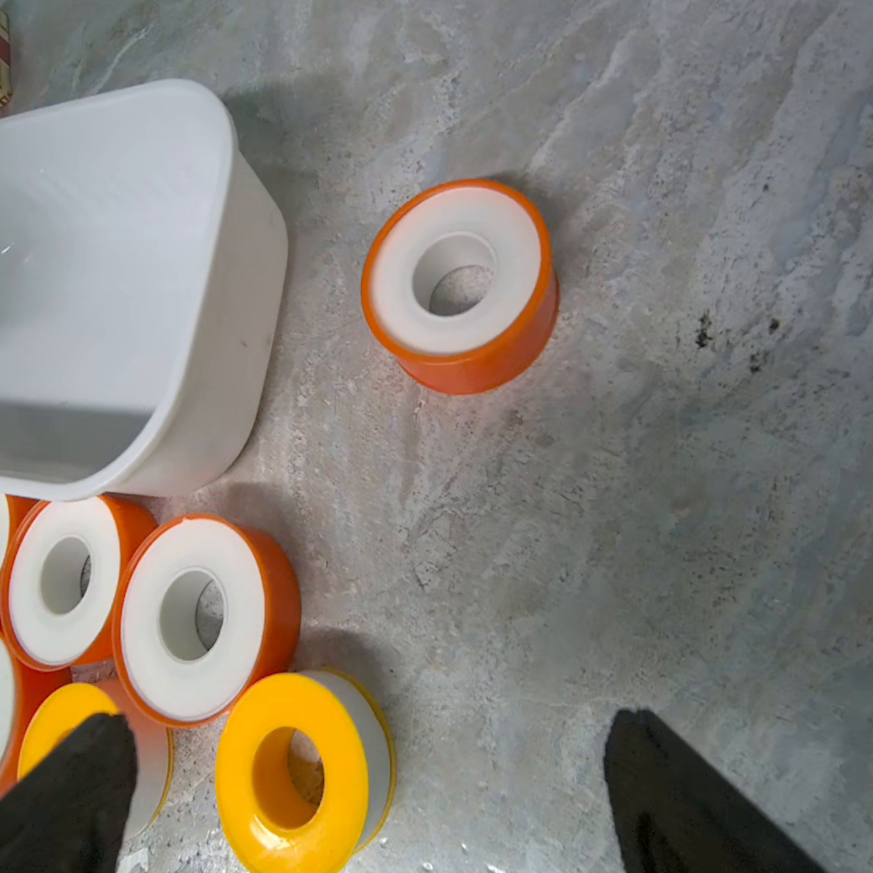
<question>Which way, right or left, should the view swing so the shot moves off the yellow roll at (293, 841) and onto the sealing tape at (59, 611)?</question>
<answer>left</answer>
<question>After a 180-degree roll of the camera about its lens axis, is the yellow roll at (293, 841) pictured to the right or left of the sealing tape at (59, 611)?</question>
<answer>left</answer>
